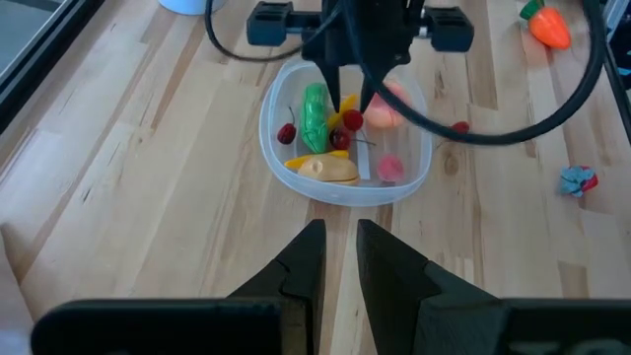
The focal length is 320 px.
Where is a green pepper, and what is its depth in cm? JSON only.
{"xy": [314, 131], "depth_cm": 32.7}
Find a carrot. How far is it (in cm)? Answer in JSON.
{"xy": [546, 23], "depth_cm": 47.9}
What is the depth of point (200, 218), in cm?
30.4
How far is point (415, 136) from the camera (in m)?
0.348
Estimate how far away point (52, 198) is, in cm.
29.3
